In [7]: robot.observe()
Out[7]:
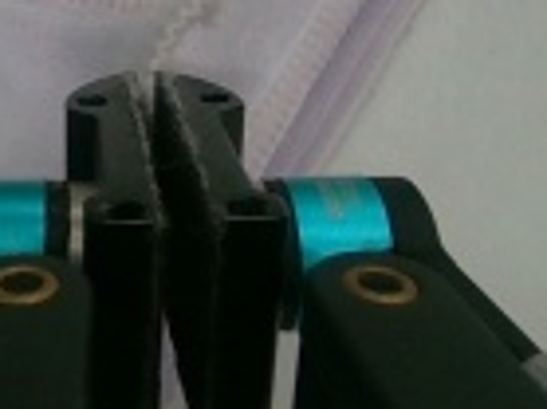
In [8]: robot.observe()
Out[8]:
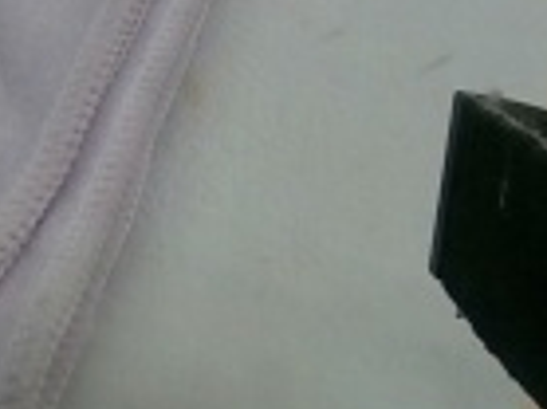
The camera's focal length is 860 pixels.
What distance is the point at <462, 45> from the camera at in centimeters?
The camera sees the point at <462, 45> at a depth of 20.4 cm.
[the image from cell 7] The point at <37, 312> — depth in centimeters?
The estimated depth of the point at <37, 312> from the camera is 6.5 cm.
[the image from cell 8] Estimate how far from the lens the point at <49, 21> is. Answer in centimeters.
As far as I can tell, the point at <49, 21> is 15.6 cm from the camera.
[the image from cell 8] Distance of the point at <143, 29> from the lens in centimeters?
From the lens, the point at <143, 29> is about 16.0 cm away.
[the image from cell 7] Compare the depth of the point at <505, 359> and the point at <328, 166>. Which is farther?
Of the point at <505, 359> and the point at <328, 166>, the one with the larger depth is the point at <328, 166>.
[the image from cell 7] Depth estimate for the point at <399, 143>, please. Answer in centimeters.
The depth of the point at <399, 143> is 15.3 cm.
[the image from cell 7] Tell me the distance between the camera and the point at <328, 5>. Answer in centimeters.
Looking through the camera, the point at <328, 5> is about 14.6 cm away.
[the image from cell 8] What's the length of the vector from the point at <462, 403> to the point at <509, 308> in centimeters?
The 3D distance between the point at <462, 403> and the point at <509, 308> comes to 6.2 cm.
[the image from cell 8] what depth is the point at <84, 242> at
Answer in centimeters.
The camera is separated from the point at <84, 242> by 13.8 cm.
